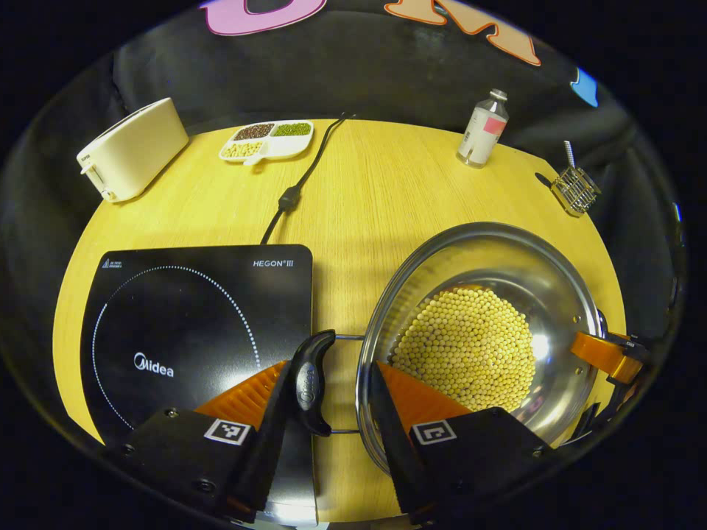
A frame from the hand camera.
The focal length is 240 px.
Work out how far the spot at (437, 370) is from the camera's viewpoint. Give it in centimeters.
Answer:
In camera coordinates, the spot at (437, 370) has a depth of 17.4 cm.
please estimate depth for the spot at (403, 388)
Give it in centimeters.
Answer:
The distance between the lens and the spot at (403, 388) is 10.4 cm.
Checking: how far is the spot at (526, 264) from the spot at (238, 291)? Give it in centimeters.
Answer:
The distance of the spot at (526, 264) from the spot at (238, 291) is about 25.9 cm.
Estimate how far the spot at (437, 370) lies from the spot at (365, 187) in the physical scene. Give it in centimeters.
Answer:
The straight-line distance between the spot at (365, 187) and the spot at (437, 370) is 26.0 cm.
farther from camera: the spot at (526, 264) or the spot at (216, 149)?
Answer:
Of the pair the spot at (526, 264) and the spot at (216, 149), the one farther out is the spot at (216, 149).
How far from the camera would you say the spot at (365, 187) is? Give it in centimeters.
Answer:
The picture puts the spot at (365, 187) at a depth of 30.1 cm.
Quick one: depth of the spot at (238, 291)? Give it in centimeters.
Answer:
In camera coordinates, the spot at (238, 291) has a depth of 16.6 cm.
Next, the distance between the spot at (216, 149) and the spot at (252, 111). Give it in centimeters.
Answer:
As the crow flies, the spot at (216, 149) to the spot at (252, 111) is 14.2 cm.
